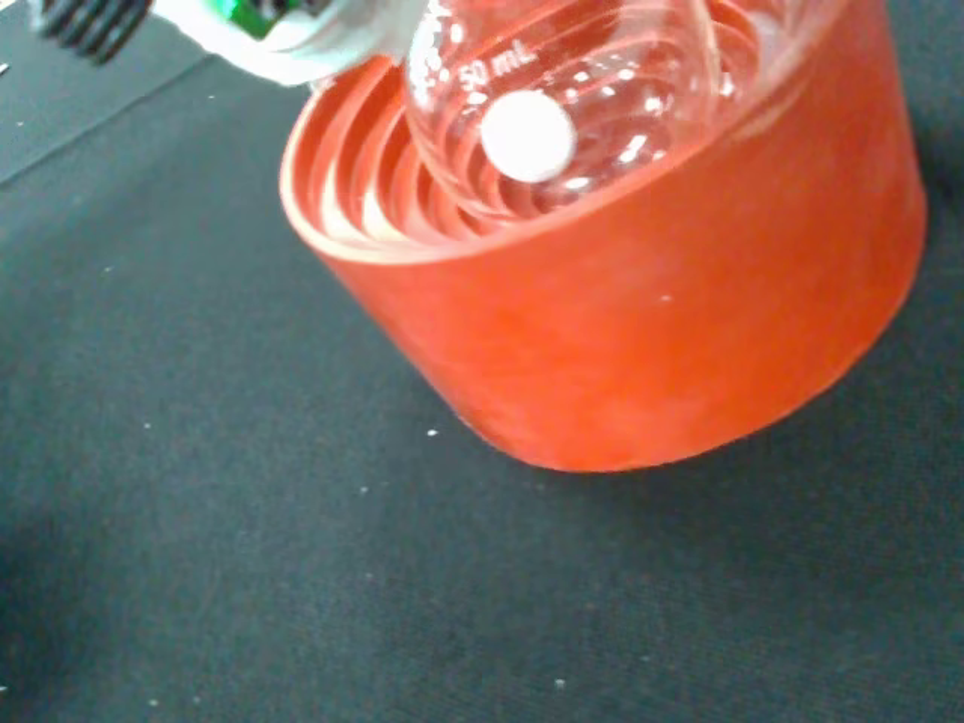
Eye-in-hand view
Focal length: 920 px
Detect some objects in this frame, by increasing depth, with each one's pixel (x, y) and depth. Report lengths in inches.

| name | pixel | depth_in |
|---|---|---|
| orange flask stand | [686, 305] | 4.7 |
| clear glass flask | [518, 107] | 5.2 |

